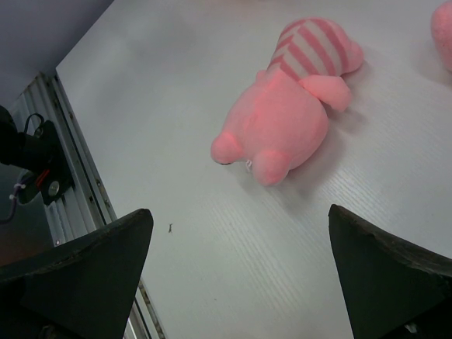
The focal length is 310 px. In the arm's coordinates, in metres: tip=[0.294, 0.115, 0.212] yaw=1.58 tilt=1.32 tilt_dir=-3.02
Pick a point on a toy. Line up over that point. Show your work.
Toy: at (275, 127)
Where the gripper would land: (326, 264)
Gap right in the image ≈ -0.019 m
Gap up in the image ≈ 0.121 m
Image right, in the arm's axes = (cos(yaw), sin(yaw)) = (cos(1.58), sin(1.58)) = (-0.009, 1.000)
Image up, in the arm's axes = (-sin(yaw), cos(yaw)) = (-1.000, -0.009)
Move = gap right × image right + gap up × image up = -0.019 × (-0.009, 1.000) + 0.121 × (-1.000, -0.009) = (-0.121, -0.020) m
Goal = tip + move = (0.294, 0.115) + (-0.121, -0.020) = (0.173, 0.095) m
Length of the move = √((-0.121)² + (-0.020)²) = 0.123 m
Already lined up (within 0.02 m)? 0.123 ≥ 0.02, so no
